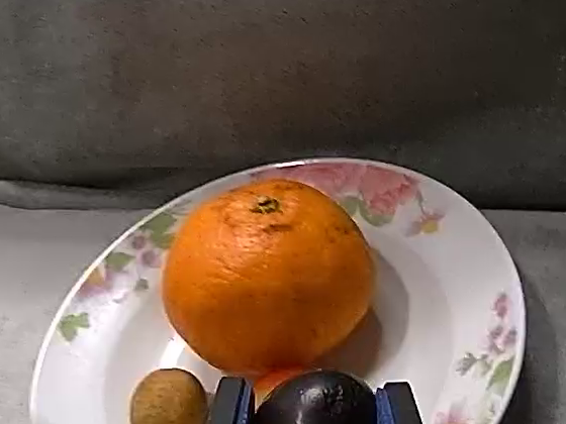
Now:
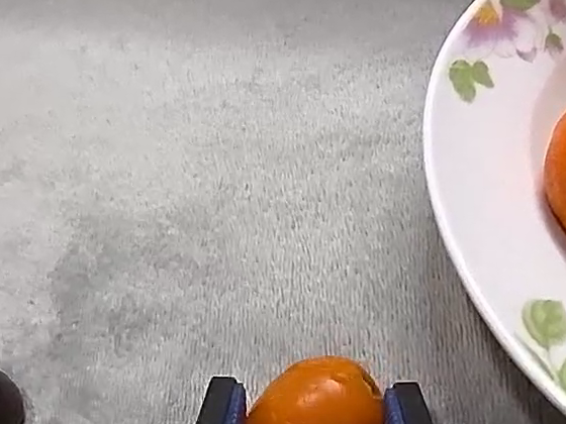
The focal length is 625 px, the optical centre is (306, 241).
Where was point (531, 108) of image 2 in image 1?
[117, 335]
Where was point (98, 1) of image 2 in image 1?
out of view
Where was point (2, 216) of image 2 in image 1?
out of view
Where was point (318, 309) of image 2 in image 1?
out of view
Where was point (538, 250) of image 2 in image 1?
out of view
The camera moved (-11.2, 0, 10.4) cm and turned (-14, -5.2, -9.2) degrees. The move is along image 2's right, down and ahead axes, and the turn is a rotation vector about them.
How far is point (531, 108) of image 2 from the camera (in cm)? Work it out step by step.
Match in image 1: (117, 335)
Lens distortion: too large to triangulate
Depth ≈ 14.8 cm
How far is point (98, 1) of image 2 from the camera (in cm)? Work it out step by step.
Match in image 1: out of view, so can't triangulate
Depth ≈ 26.6 cm
